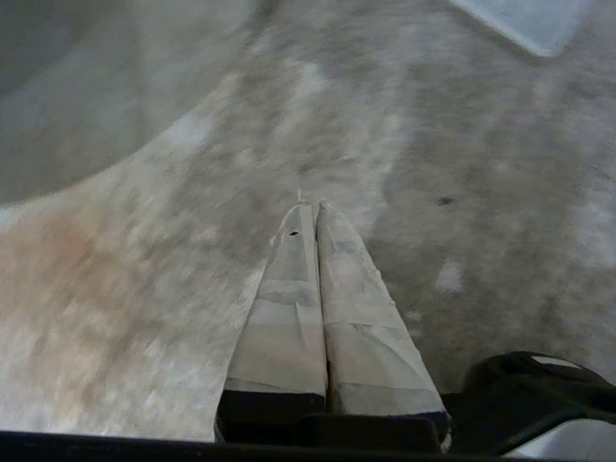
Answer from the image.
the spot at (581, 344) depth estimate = 58.0 centimeters
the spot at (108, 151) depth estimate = 51.5 centimeters
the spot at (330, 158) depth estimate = 53.6 centimeters
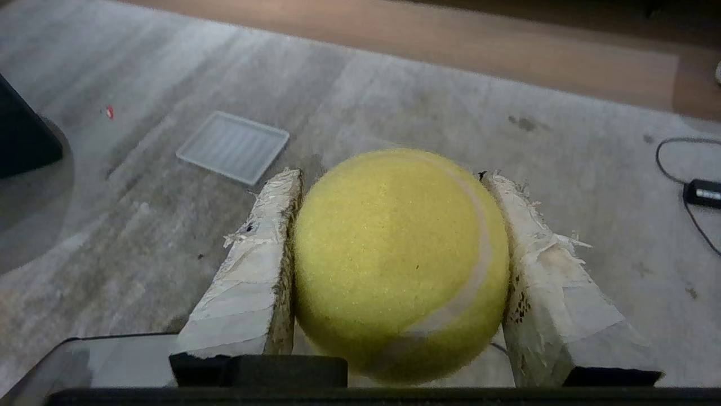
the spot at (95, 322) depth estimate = 76.0 centimeters
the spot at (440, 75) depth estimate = 105.9 centimeters
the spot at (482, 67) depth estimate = 106.6 centimeters
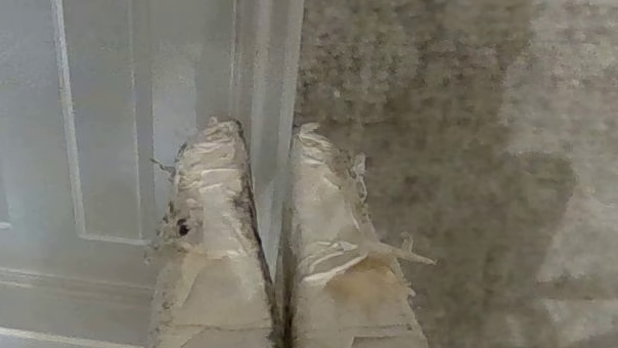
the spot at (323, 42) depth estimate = 15.7 centimeters
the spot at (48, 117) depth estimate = 16.9 centimeters
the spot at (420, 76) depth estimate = 16.4 centimeters
